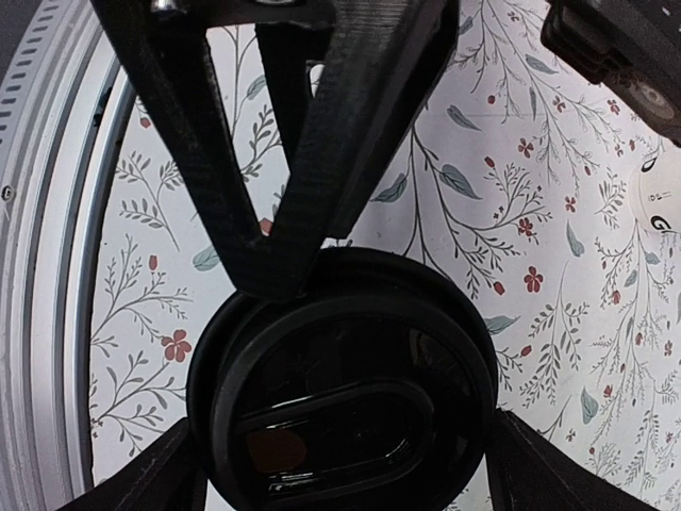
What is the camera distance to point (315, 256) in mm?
72

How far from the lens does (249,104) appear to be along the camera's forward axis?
20.3cm

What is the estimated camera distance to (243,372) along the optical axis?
0.076m

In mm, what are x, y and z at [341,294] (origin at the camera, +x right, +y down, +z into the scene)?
(0, 9, 80)

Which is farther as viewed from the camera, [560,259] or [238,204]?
[560,259]

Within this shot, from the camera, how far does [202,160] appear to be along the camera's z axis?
0.066 m

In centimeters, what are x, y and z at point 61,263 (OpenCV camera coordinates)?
(-17.4, 0.6, 17.8)

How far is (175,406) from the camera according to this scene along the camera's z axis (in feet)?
0.601

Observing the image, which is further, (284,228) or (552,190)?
(552,190)

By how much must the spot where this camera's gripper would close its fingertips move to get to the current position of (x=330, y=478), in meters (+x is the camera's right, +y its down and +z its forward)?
(-0.004, 0.008, -0.009)

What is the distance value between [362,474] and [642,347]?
30.0 cm

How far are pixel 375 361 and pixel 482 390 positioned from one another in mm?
32

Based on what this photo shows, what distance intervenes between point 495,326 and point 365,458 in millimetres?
157

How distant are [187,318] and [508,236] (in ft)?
0.666

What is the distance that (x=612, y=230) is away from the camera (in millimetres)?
237

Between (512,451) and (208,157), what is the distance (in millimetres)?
97

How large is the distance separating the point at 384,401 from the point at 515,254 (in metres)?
0.174

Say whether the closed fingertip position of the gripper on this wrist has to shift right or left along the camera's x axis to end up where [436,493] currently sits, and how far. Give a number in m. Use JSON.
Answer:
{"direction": "right", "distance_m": 0.027}

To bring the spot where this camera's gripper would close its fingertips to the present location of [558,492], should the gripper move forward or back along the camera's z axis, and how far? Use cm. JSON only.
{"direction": "back", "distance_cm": 4.0}

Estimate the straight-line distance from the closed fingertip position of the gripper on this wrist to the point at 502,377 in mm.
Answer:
161

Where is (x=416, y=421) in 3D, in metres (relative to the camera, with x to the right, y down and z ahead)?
(0.019, 0.043, 0.085)

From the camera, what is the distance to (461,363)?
86 millimetres

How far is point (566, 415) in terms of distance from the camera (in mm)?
219

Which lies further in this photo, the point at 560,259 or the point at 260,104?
the point at 560,259

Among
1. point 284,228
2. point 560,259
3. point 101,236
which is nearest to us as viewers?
point 284,228

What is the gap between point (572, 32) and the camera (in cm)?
6.3

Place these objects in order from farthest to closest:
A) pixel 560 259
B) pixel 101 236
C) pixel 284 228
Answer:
pixel 560 259 > pixel 101 236 > pixel 284 228
